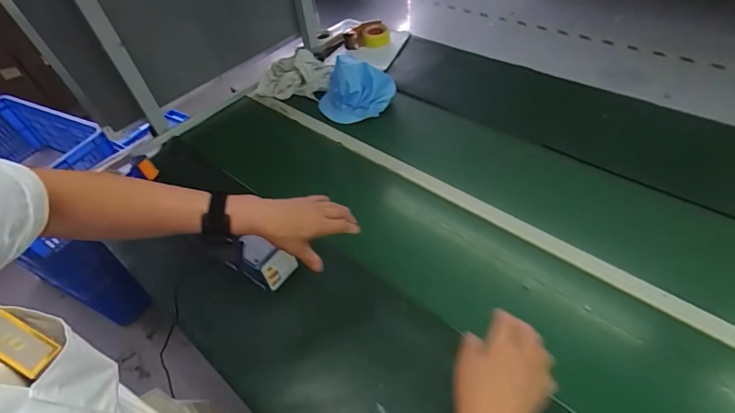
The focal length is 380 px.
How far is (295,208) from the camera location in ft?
1.813

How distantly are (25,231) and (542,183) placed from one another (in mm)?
1076

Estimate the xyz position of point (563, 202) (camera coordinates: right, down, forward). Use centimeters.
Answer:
(54.2, -1.2, 103.8)

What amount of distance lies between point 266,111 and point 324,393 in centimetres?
88.7

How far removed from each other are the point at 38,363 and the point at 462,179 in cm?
101.4

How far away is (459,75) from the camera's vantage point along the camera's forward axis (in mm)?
1308

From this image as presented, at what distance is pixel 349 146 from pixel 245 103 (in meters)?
0.456

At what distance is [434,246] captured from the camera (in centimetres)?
101.3

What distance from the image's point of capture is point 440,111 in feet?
3.464

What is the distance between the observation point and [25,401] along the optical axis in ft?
0.770

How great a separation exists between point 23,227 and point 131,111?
87.7cm

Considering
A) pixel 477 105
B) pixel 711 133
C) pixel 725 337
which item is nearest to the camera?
pixel 725 337

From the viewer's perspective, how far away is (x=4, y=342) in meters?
0.255

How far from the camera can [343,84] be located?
44.47 inches

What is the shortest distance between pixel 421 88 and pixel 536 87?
0.395m

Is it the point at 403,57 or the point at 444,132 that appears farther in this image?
the point at 403,57

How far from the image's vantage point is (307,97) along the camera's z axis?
4.049ft

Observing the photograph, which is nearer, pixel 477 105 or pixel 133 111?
pixel 133 111

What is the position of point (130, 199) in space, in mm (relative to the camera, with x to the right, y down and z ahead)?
(-290, -8, 461)

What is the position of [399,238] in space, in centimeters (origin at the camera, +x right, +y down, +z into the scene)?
(9.1, 9.1, 106.3)

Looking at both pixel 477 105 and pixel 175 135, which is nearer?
pixel 175 135

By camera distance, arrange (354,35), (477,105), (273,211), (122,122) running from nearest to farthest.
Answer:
(273,211)
(122,122)
(477,105)
(354,35)

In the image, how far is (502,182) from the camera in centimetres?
109.2
